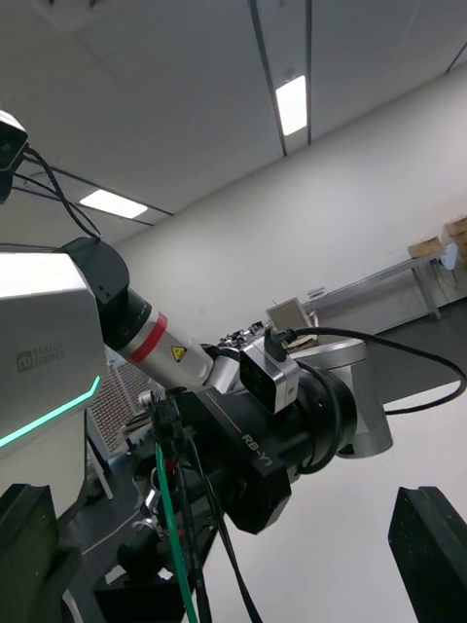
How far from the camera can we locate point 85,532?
288.6cm

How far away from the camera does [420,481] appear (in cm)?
73.5

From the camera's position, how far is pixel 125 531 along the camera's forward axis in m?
2.647

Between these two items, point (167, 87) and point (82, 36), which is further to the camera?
point (167, 87)

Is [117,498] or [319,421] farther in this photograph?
[117,498]

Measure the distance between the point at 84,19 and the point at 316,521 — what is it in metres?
2.460

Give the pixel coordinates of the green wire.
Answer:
(172, 531)

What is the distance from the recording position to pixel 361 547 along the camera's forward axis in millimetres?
636

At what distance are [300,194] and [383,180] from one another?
3.503 ft

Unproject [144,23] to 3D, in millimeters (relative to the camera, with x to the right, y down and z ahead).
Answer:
(-474, -1638, 2143)

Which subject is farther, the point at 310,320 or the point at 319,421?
the point at 310,320

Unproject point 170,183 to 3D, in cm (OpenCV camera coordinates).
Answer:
(-67.9, -152.7, 451.7)

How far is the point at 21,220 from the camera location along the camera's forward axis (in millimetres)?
3973

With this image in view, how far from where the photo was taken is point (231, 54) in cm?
271.4

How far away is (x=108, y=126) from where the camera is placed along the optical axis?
293.7cm

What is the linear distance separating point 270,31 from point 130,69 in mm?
1035

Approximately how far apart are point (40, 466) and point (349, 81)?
14.889ft

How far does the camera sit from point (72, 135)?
2873 mm
